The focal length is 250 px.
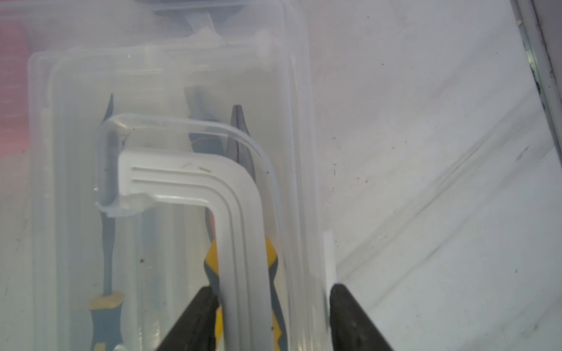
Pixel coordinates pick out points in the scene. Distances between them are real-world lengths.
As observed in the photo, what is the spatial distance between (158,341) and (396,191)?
234 mm

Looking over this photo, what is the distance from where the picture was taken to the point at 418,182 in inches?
9.16

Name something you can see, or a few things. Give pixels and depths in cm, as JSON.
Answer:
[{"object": "white handle", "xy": [238, 210], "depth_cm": 9.6}]

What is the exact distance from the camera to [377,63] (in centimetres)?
23.1

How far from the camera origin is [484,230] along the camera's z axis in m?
0.237

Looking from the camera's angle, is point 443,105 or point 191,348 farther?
point 443,105

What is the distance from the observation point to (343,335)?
82mm

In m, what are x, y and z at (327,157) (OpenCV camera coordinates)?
(0.042, -0.016, 0.227)

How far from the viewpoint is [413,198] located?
23.2cm

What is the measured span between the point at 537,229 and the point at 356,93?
0.201 metres

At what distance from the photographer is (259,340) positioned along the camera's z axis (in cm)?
9.3

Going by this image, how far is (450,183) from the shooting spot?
0.235m

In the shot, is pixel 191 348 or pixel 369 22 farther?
pixel 369 22

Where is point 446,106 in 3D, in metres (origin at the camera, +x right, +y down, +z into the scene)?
(0.154, -0.061, 0.236)

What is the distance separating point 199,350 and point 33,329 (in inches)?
9.06

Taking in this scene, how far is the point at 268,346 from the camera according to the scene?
0.305ft

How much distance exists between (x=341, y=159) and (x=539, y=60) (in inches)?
8.53

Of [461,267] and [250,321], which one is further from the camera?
[461,267]
